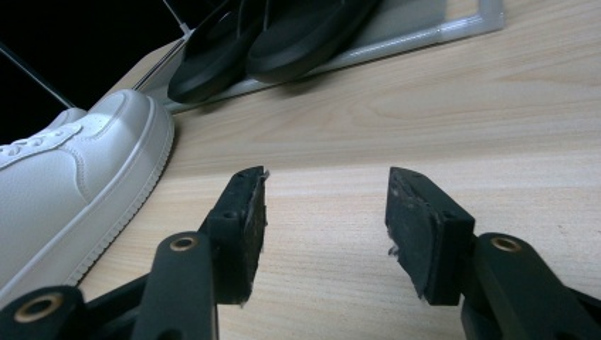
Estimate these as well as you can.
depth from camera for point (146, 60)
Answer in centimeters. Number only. 65.3
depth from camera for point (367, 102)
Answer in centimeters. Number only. 19.5
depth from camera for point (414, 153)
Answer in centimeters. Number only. 15.2
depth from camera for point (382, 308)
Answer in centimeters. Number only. 11.2
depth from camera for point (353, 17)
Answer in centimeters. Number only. 22.9
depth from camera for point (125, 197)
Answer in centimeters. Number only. 23.4
